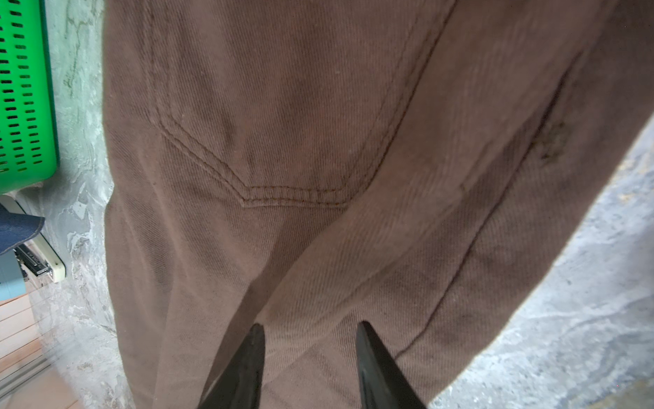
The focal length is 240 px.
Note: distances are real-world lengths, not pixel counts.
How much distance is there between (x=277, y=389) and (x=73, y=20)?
0.31 metres

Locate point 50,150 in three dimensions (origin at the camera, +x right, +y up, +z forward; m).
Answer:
(-0.282, 0.052, 0.216)

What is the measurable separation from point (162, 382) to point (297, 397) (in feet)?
0.46

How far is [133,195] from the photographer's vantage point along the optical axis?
141 mm

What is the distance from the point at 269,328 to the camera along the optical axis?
4.50 inches

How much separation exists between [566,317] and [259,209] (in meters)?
0.14

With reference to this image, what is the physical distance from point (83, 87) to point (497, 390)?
348mm

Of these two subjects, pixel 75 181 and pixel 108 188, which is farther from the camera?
pixel 75 181

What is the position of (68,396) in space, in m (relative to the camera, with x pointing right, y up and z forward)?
(-0.727, -0.507, 0.608)

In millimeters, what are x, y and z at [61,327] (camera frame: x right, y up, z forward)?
(-535, -233, 432)

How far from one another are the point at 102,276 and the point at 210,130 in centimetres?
30.7

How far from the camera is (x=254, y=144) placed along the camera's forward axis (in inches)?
4.35

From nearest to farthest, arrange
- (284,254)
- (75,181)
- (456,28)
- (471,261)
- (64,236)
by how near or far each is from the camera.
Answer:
1. (456,28)
2. (471,261)
3. (284,254)
4. (75,181)
5. (64,236)

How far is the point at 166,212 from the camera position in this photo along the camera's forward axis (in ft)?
0.43

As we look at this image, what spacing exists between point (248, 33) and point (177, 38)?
32mm

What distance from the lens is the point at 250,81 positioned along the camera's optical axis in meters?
0.10

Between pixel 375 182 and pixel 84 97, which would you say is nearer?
pixel 375 182

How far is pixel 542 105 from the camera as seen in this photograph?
79mm

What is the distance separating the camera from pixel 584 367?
0.11 metres

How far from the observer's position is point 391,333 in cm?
12.3

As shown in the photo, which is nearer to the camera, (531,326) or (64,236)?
(531,326)

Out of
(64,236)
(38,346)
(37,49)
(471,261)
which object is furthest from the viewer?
(38,346)

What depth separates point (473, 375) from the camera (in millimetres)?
129
